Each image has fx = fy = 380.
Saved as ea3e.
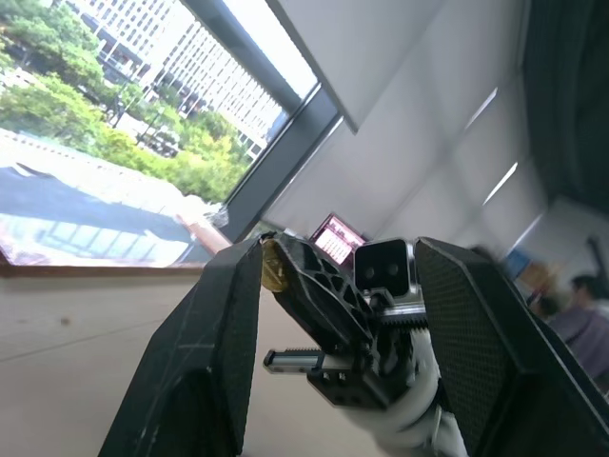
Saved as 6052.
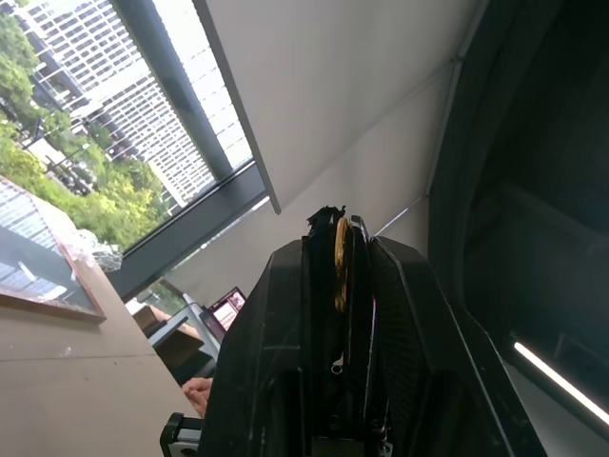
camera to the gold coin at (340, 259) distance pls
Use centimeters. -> 9.7 cm
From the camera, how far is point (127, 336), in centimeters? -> 70.8 cm
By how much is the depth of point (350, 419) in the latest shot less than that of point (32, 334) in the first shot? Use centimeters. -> 21.5 cm
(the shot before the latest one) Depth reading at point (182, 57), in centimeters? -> 138.1 cm
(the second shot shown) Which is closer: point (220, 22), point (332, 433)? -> point (332, 433)
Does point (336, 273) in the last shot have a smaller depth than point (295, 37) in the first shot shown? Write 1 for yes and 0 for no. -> 1
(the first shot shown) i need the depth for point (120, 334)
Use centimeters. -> 38.0 cm
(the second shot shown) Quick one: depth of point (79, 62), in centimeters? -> 145.0 cm
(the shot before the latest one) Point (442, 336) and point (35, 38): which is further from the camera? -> point (35, 38)
